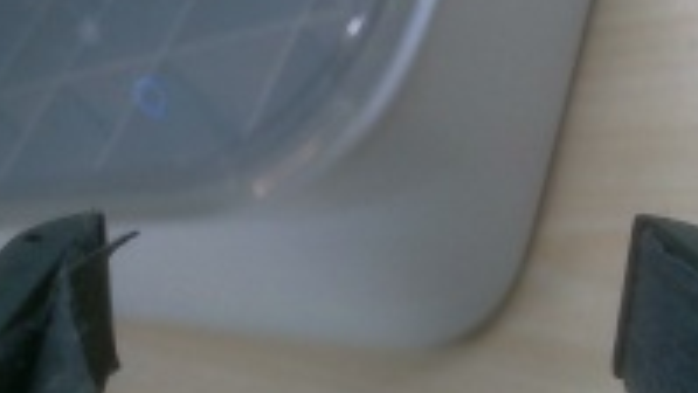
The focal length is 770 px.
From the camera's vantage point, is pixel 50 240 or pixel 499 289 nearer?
pixel 50 240

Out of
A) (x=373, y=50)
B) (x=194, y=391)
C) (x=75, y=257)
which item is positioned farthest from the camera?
(x=194, y=391)

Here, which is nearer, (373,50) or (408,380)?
(373,50)

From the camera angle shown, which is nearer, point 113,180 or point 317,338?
point 113,180

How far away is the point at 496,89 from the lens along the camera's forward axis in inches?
7.06

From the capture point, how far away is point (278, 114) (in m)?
0.141

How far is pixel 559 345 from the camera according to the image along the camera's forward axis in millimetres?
185

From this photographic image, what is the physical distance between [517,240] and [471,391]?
0.039m

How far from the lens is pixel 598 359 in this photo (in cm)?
17.8

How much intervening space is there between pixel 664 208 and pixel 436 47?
7.9 centimetres

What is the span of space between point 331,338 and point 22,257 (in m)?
0.135

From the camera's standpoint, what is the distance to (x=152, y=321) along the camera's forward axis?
0.259 meters

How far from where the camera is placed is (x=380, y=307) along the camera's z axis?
0.610ft

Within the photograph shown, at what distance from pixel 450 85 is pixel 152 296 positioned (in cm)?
12.6

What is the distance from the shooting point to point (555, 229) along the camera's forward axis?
0.669 feet

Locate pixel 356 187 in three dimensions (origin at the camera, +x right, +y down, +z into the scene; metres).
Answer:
(0.001, -0.002, 0.152)

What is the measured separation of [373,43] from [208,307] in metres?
0.116

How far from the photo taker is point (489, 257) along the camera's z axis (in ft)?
0.610

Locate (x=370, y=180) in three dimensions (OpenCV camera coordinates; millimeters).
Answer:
(4, -3, 151)

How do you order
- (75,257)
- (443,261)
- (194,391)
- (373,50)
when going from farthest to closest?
(194,391)
(443,261)
(373,50)
(75,257)

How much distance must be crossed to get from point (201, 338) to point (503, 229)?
0.111 m

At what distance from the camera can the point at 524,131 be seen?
19.3 centimetres

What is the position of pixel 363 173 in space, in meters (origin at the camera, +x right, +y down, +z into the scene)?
(0.002, -0.004, 0.148)
